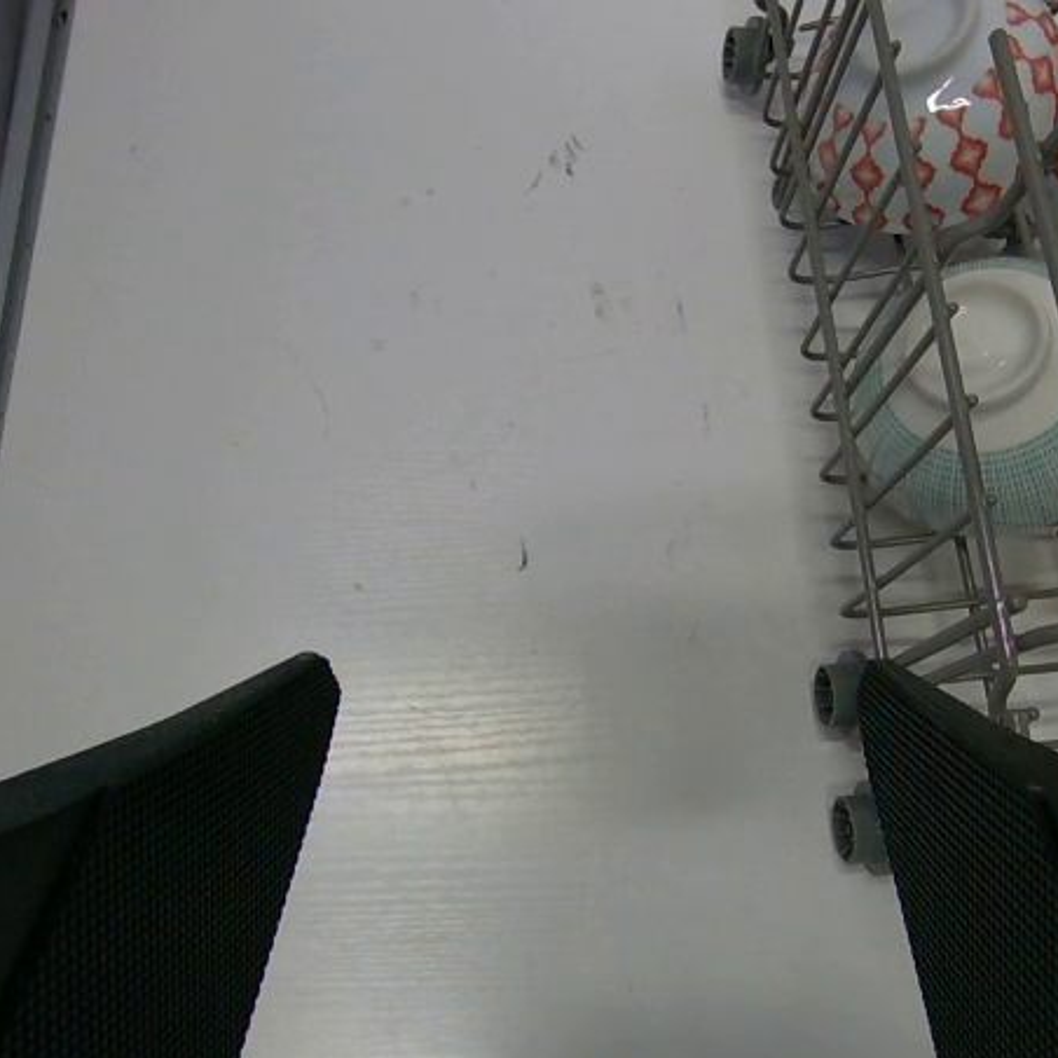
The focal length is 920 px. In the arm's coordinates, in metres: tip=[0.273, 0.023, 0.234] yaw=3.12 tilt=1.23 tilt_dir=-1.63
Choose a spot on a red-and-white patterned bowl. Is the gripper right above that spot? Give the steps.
Red-and-white patterned bowl: pixel (951, 83)
Where the gripper would land: (554, 809)
Gap right in the image ≈ 0.139 m
Gap up in the image ≈ 0.265 m
Image right, in the arm's axes = (cos(yaw), sin(yaw)) = (cos(3.12), sin(3.12)) = (-1.000, 0.022)
Image up, in the arm's axes = (-sin(yaw), cos(yaw)) = (-0.022, -1.000)
Move = gap right · image right + gap up · image up = 0.139 · (-1.000, 0.022) + 0.265 · (-0.022, -1.000) = (-0.145, -0.262) m
Target = tip + move = (0.273, 0.023) + (-0.145, -0.262) = (0.128, -0.239) m
Length of the move = √((-0.145)² + (-0.262)²) = 0.299 m
Lined up (within 0.02 m)? 0.299 ≥ 0.02, so no
